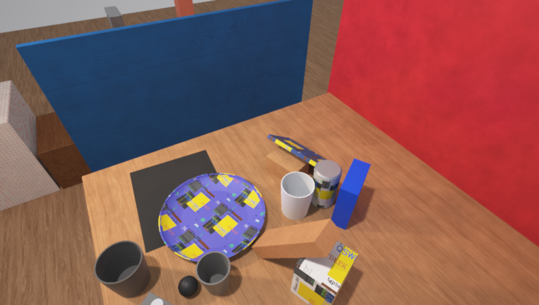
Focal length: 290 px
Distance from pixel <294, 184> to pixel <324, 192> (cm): 8 centimetres
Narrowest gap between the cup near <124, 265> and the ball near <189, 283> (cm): 7 centimetres
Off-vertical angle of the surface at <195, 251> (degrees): 68 deg
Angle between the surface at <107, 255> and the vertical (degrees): 4 deg
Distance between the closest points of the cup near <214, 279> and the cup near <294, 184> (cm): 19 centimetres
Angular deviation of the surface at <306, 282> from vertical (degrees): 0 deg
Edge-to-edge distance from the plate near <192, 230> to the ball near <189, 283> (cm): 3 centimetres
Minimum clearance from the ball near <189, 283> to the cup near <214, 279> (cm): 1 centimetre
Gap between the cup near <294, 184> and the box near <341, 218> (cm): 6 centimetres
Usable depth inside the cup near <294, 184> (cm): 10 centimetres
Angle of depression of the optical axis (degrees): 44 deg
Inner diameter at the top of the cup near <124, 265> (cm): 8 centimetres
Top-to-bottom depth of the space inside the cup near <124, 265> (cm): 9 centimetres
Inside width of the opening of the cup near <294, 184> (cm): 8 centimetres
